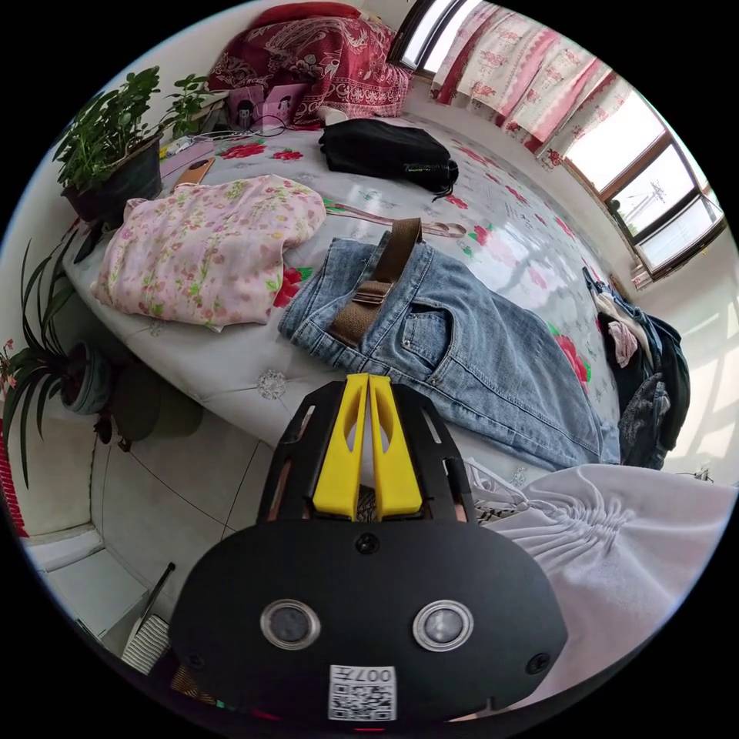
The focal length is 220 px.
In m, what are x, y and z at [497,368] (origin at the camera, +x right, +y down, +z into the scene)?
(0.272, -0.017, 0.432)

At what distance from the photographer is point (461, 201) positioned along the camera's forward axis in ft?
2.38

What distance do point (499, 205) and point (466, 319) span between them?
110.9 centimetres

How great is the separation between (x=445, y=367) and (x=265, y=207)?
455 mm

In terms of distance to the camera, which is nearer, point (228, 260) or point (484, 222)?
point (228, 260)

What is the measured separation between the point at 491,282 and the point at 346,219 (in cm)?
47.1

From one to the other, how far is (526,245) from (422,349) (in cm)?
100.4

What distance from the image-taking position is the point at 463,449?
1.301 feet

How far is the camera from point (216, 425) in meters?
1.29

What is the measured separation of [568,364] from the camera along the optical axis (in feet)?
1.68

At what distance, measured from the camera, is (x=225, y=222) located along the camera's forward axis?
0.973 ft

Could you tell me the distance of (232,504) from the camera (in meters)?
1.17

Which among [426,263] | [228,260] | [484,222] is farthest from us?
[484,222]

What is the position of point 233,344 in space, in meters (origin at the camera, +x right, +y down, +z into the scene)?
(-0.248, -0.056, 0.338)

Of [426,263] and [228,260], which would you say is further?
[426,263]

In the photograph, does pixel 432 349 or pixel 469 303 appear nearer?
pixel 432 349

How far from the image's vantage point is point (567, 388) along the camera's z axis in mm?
501

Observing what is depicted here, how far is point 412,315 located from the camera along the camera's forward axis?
1.213 ft

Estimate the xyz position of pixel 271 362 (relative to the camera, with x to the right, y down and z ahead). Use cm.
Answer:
(-17.5, -2.2, 34.9)

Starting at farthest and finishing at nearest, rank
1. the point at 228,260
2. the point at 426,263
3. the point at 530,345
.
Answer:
the point at 530,345, the point at 426,263, the point at 228,260

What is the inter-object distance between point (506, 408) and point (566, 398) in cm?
30.1

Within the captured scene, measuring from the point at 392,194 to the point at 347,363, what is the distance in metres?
0.67

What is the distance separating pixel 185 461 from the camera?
114.3 centimetres
